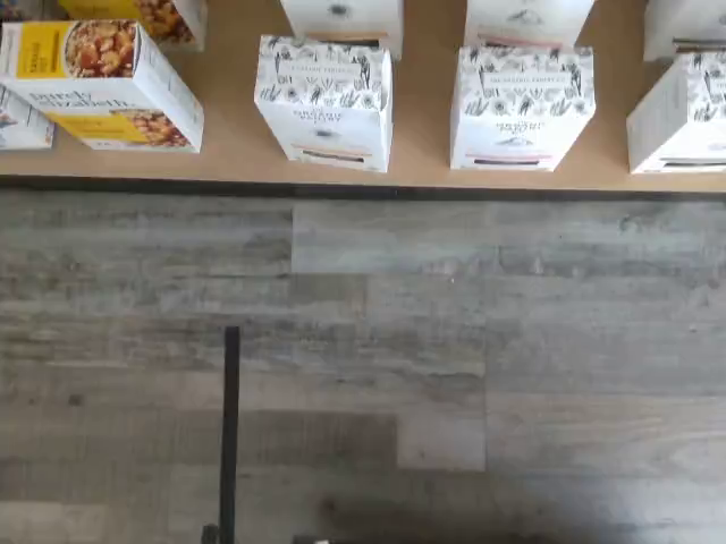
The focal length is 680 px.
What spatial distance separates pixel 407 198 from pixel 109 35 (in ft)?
1.291

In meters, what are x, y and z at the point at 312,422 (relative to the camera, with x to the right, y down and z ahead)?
(-0.074, 0.170, 0.844)

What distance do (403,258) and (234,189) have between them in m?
0.235

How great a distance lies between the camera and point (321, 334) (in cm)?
85.7

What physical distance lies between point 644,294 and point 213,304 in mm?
535

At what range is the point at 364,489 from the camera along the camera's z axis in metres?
0.829

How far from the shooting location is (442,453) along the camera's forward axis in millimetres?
827

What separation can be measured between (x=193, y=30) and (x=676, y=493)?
2.556 feet

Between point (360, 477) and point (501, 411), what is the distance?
189 millimetres

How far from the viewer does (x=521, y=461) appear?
32.28 inches

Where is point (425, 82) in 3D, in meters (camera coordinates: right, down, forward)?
(0.064, -0.242, 0.819)

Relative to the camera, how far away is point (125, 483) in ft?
2.786

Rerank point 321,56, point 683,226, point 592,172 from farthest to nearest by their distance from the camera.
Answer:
point 683,226
point 592,172
point 321,56

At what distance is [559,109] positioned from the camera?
0.618 metres

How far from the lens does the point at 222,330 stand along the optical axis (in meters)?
0.865

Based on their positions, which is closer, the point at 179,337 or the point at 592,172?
the point at 592,172

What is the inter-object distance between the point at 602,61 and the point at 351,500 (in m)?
0.601

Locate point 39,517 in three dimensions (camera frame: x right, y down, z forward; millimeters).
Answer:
(-413, 288, 852)

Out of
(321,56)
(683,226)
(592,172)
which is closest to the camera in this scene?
(321,56)

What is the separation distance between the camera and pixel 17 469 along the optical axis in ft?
2.825

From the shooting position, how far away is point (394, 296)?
0.857 m

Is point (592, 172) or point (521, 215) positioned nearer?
point (592, 172)

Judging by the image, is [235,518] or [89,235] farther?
[89,235]
